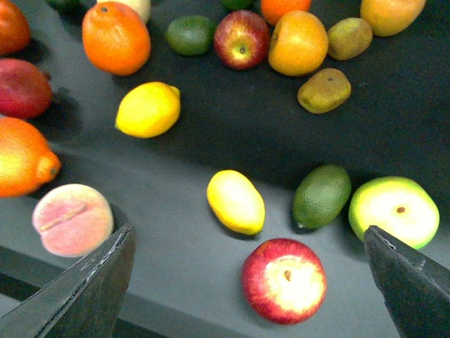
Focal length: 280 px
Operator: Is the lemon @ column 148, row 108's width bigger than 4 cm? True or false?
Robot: True
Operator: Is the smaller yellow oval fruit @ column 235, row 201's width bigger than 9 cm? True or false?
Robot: False
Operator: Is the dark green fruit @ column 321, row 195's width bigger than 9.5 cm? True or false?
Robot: False
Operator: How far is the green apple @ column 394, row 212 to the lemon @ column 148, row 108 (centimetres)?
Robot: Straight line: 30.3 cm.
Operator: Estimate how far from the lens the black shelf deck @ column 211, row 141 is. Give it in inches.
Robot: 15.5 in.
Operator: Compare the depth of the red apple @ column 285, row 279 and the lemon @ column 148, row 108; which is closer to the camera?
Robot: Going with the red apple.
